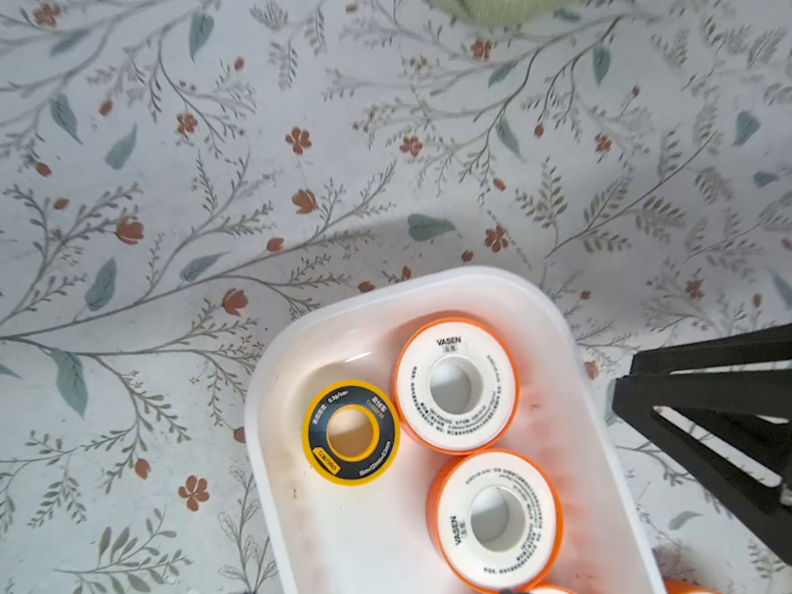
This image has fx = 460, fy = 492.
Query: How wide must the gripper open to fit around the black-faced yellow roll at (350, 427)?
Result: About 0.051 m
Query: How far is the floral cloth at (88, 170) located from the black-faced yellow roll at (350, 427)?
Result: About 0.210 m
